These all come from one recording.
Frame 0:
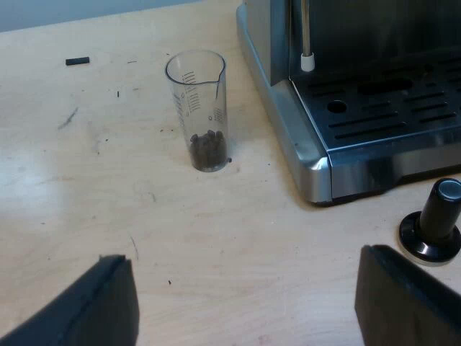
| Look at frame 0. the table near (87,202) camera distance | 0.432 m |
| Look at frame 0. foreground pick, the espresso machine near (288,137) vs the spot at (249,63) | The espresso machine near (288,137) |
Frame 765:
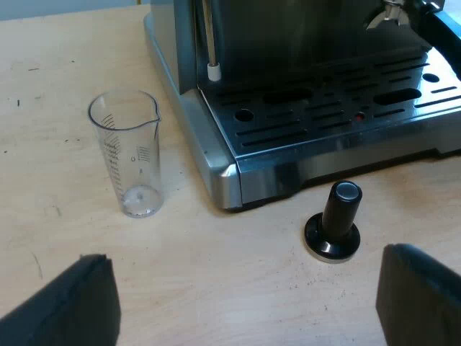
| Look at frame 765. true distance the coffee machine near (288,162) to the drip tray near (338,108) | 0.095 m |
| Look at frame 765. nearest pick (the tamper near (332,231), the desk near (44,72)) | The tamper |
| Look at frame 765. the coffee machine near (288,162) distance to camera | 0.394 m |
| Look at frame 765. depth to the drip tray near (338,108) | 0.444 m |
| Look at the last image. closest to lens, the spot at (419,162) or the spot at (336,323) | The spot at (336,323) |
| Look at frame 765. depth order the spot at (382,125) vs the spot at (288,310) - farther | The spot at (382,125) |
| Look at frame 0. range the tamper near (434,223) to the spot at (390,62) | 0.194 m |
